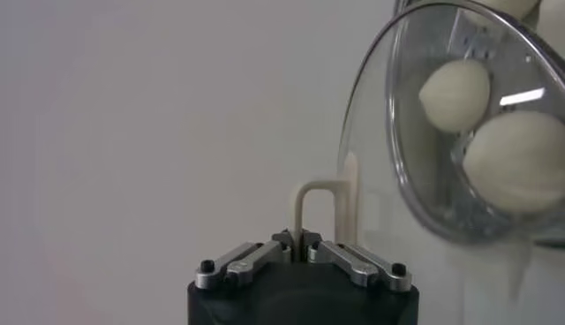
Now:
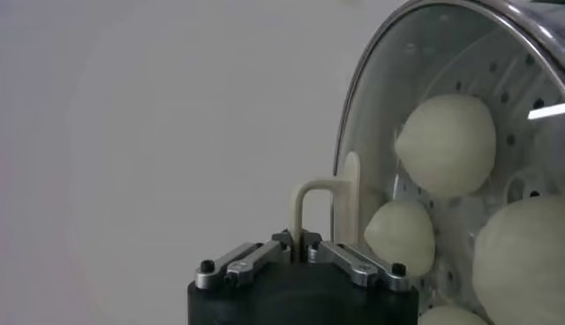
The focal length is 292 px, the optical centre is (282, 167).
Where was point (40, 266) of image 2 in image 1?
[107, 186]
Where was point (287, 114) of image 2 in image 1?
[330, 43]
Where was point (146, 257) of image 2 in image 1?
[199, 179]
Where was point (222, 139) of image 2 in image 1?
[269, 68]
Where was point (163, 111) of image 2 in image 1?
[214, 43]
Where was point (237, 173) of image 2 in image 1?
[283, 100]
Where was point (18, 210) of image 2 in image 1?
[88, 136]
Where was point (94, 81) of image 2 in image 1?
[152, 16]
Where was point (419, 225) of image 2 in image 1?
[475, 75]
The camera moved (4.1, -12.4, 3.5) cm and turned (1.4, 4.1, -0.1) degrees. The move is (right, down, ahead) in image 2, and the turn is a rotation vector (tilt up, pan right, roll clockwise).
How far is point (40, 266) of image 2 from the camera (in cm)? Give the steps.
Same point in image 1: (107, 186)
Lens distortion: small
With the camera's turn undone = (107, 186) rotated by (-1.4, -4.1, 0.1) degrees = (77, 194)
Shift in y = 194 - 266 = -72 px
Pixels from centre = 194 - 167 = 27 px
Depth = (focal length * move down - pixels from centre * move ahead) / shift = (292 * (-12.4) - 27 * 3.5) / (-72) = (-3620.8 - 94.5) / (-72) = -3715.3 / (-72) = 51.6 cm
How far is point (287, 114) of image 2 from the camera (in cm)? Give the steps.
Same point in image 1: (330, 43)
Lens distortion: small
With the camera's turn undone = (330, 43) rotated by (-1.4, -4.1, 0.1) degrees = (309, 52)
Shift in y = 52 - 114 = -62 px
Pixels from centre = 52 - 167 = -115 px
Depth = (focal length * move down - pixels from centre * move ahead) / shift = (292 * (-12.4) - (-115) * 3.5) / (-62) = (-3620.8 - (-402.5)) / (-62) = -3218.3 / (-62) = 51.9 cm
